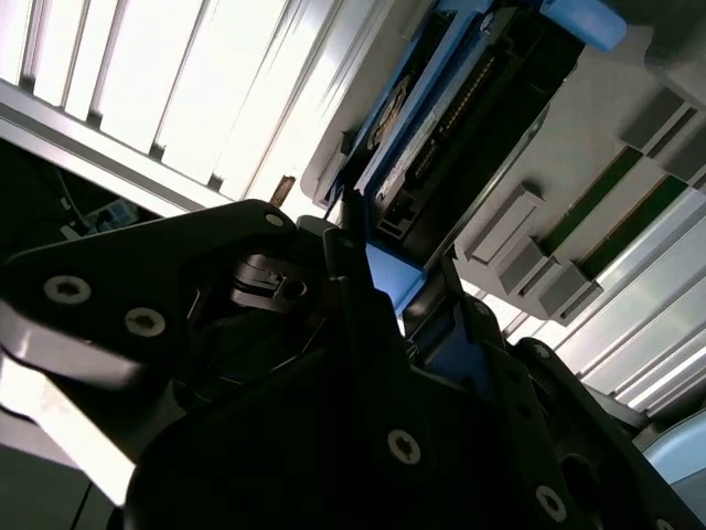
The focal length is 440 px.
When the spot at column 570, row 329 and the spot at column 377, row 214 are compared by camera distance, the farther is the spot at column 570, row 329.
In this image, the depth of the spot at column 627, row 67 is roughly 231 mm.
The spot at column 237, row 149 is at a depth of 270 mm.
